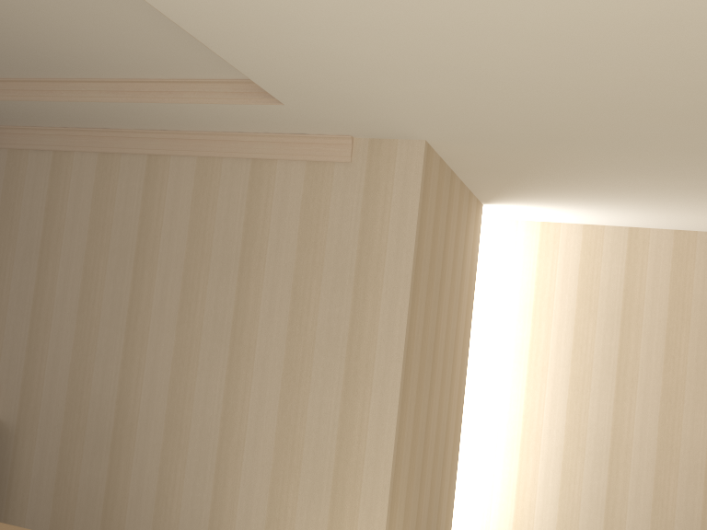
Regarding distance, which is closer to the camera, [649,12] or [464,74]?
[649,12]

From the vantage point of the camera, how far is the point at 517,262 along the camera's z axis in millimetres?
6264

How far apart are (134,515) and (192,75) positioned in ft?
7.45

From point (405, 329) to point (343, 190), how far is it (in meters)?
0.75

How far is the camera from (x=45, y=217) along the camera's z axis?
4565 mm

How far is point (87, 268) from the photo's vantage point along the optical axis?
4.45 metres

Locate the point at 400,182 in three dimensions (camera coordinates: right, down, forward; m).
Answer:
(0.23, -0.40, 3.96)

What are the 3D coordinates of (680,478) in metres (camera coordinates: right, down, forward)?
(2.28, 1.48, 5.79)

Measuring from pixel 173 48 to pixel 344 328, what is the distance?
154cm

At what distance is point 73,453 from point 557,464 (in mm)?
3468

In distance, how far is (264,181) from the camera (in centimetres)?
418

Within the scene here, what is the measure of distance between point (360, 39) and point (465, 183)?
2.46m

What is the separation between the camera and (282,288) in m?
4.09

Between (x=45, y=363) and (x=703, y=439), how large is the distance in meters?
4.38

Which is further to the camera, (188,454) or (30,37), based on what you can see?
(188,454)

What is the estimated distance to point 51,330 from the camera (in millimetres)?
4478

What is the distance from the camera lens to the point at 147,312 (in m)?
4.31

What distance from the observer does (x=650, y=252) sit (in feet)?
19.7

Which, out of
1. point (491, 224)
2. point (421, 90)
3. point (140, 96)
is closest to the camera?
point (421, 90)

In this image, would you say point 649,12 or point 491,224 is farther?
point 491,224

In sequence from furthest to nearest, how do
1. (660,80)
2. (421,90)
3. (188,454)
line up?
(188,454) > (421,90) > (660,80)

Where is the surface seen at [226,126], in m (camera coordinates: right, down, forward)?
(-0.64, -0.70, 4.09)

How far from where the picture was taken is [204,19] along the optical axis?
259cm
